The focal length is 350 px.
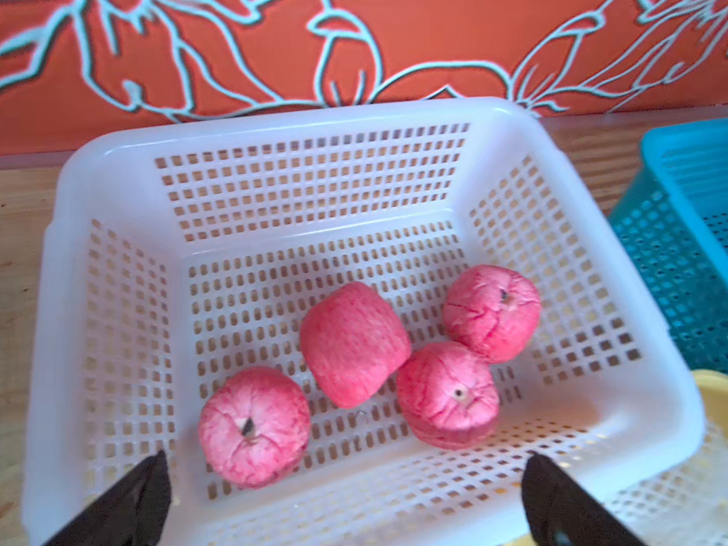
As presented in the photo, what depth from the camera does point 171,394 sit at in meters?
0.249

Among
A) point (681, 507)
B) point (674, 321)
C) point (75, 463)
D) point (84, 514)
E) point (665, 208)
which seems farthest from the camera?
point (674, 321)

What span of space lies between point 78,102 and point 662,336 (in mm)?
494

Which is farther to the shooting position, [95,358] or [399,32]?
[399,32]

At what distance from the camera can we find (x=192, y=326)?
0.930 ft

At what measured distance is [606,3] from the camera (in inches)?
14.89

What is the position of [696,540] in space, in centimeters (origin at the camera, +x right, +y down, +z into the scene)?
(22.0, 16.7, 24.8)

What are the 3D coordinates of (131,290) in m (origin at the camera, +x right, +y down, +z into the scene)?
(-0.160, 0.011, 0.236)

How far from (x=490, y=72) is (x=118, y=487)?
467mm

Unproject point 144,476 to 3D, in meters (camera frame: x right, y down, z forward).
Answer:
(-0.053, 0.046, 0.083)

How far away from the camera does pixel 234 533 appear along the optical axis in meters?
0.211

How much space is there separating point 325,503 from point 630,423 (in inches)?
7.72

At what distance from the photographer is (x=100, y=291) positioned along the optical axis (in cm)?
20.6

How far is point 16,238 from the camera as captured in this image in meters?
0.288

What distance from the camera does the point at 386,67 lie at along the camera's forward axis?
37.1cm

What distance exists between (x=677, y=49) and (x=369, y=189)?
17.64 inches

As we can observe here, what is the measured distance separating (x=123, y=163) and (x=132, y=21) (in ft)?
0.426

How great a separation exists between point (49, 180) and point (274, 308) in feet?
0.790

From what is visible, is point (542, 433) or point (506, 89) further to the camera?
point (506, 89)

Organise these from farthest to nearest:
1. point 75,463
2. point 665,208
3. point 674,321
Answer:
point 674,321 > point 665,208 > point 75,463

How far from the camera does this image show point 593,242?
10.36 inches

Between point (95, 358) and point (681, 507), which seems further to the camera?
point (681, 507)

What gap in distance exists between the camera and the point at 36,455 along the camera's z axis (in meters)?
0.149
